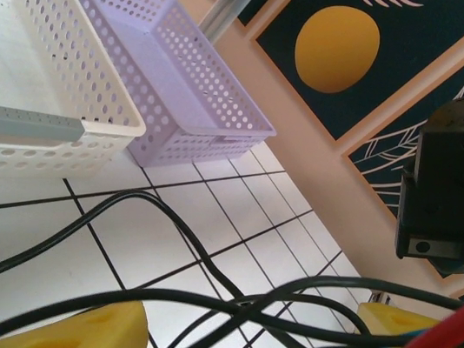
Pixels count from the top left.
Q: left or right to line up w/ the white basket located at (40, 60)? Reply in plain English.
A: Left!
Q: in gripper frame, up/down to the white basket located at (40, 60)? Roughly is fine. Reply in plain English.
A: Should be 4 cm up.
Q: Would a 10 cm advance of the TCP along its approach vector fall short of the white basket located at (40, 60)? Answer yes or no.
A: yes
